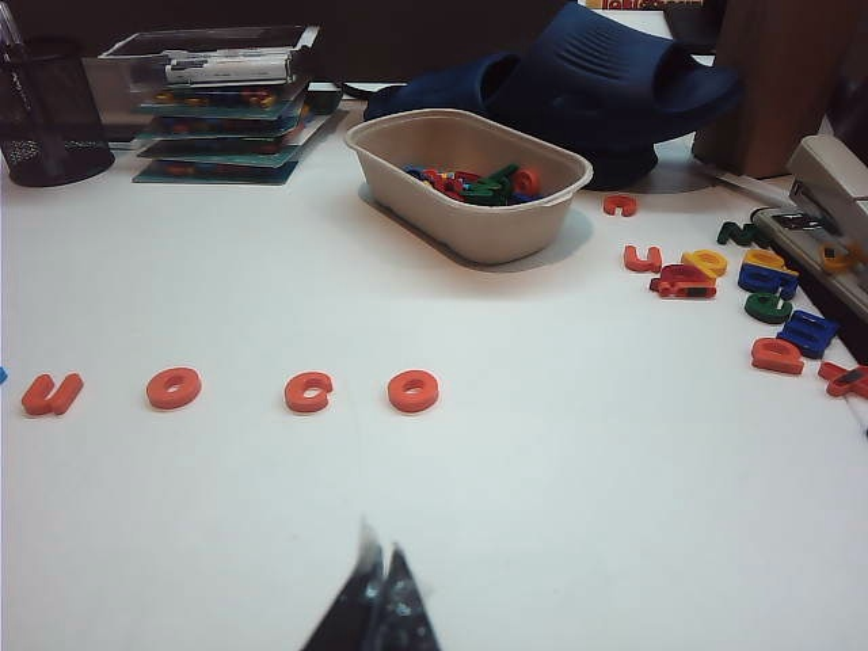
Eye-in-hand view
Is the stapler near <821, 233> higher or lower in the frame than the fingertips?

higher

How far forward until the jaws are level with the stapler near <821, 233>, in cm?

31.5 cm

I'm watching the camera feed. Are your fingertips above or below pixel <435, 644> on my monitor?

above

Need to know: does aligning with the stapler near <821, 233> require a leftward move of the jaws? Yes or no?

no

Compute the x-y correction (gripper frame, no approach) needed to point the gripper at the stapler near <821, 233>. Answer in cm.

right by 24.8 cm, down by 7.8 cm

